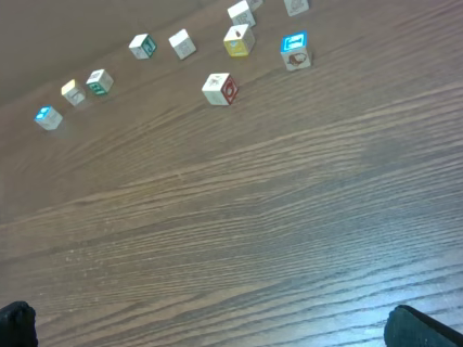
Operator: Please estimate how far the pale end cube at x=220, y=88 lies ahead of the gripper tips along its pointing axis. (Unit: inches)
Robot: 15.0
